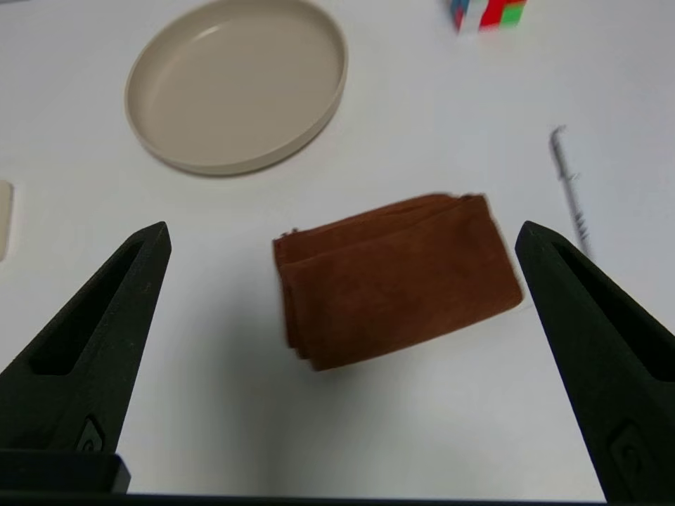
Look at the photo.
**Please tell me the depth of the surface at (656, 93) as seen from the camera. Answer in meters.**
0.378 m.

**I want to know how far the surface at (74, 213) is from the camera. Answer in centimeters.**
39.0 cm.

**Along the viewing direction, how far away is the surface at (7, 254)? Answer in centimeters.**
38.0 cm.

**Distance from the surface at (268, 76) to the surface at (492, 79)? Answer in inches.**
7.7 in.

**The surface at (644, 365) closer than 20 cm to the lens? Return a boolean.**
True

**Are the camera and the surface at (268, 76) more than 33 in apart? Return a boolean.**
False

